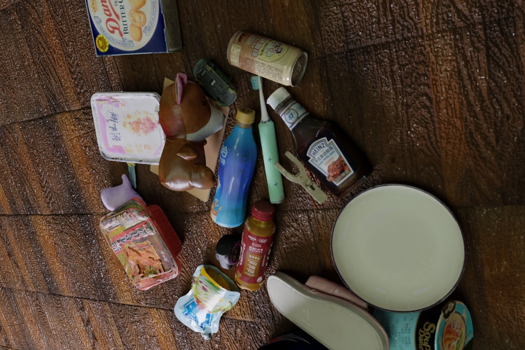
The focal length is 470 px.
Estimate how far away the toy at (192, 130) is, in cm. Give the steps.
Endpoints: (182, 72), (182, 191)
Physical span ~ 20.4 cm
Span in the image = 191 - 72 = 119 px
Distance from the camera = focal length * physical span / span in the image = 470 * 20.4 / 119 = 80.6 cm
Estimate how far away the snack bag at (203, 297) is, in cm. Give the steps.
Endpoints: (224, 273), (188, 327)
Physical span ~ 13.9 cm
Span in the image = sqrt((224 - 188)**2 + (327 - 273)**2) = 65 px
Distance from the camera = focal length * physical span / span in the image = 470 * 13.9 / 65 = 100.5 cm
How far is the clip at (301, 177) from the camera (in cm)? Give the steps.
Endpoints: (278, 162), (321, 203)
Physical span ~ 10.0 cm
Span in the image = sqrt((321 - 278)**2 + (203 - 162)**2) = 59 px
Distance from the camera = focal length * physical span / span in the image = 470 * 10.0 / 59 = 79.7 cm
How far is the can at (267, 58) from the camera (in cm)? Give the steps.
Endpoints: (227, 45), (305, 71)
Physical span ~ 12.6 cm
Span in the image = sqrt((305 - 227)**2 + (71 - 45)**2) = 82 px
Distance from the camera = focal length * physical span / span in the image = 470 * 12.6 / 82 = 72.2 cm
